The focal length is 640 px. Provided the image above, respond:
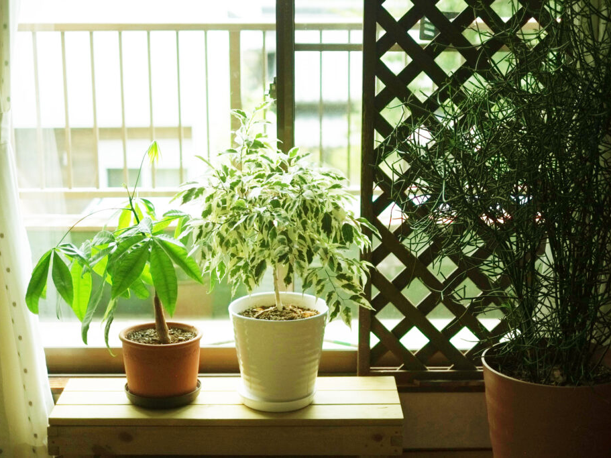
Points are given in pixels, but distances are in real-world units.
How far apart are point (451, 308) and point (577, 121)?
0.74 metres

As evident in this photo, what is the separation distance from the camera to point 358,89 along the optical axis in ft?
6.83

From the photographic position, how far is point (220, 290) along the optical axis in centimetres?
281

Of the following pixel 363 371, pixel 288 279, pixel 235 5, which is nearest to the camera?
pixel 288 279

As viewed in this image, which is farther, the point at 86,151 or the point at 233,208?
the point at 86,151

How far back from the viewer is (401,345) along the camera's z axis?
6.64 feet

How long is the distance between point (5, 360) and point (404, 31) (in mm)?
1504

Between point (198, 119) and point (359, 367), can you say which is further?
point (198, 119)

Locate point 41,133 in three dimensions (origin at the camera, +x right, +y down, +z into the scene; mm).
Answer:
(-881, -320, 2161)

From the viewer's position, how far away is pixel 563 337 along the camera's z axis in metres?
1.53

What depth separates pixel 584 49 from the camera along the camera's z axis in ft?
5.63

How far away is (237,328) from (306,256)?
0.31 m

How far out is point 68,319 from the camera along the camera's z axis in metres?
2.29

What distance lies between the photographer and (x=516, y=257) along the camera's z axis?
153cm

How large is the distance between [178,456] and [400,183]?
1.14 m

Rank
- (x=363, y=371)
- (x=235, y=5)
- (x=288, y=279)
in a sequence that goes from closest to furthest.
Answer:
1. (x=288, y=279)
2. (x=363, y=371)
3. (x=235, y=5)

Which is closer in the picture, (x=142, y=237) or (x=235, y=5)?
(x=142, y=237)

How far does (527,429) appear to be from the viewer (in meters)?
1.54

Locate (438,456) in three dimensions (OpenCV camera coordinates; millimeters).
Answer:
(430, 732, 2060)

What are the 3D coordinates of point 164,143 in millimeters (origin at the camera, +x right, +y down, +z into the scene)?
(-667, -403, 3057)

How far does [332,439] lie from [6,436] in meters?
0.97

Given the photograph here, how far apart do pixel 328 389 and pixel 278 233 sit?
578 millimetres

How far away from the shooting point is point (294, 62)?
1.97 meters
